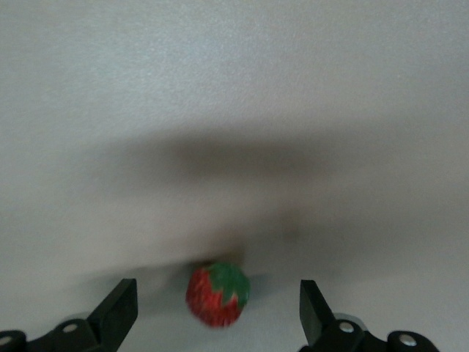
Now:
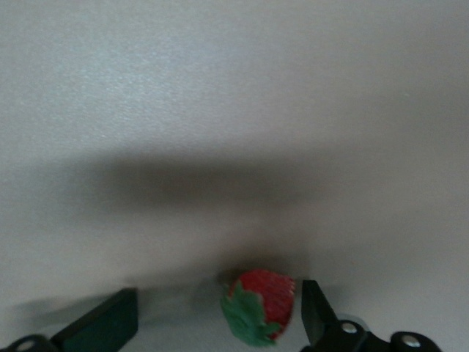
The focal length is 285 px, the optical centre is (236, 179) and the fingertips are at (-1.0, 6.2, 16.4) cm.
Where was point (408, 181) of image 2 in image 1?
[409, 160]
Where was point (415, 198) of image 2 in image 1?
[415, 177]
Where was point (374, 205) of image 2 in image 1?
[373, 184]
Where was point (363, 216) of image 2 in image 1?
[361, 195]
